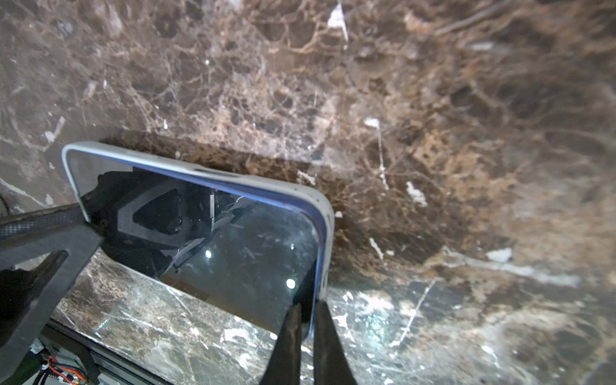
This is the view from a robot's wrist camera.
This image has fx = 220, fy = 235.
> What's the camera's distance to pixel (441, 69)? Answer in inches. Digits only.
2.5
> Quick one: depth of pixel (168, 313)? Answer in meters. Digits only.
0.167
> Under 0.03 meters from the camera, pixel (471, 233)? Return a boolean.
false
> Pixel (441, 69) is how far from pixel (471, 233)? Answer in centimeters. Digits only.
5.3
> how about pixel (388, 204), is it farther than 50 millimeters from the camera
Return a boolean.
true
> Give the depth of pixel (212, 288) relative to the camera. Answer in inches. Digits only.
4.8
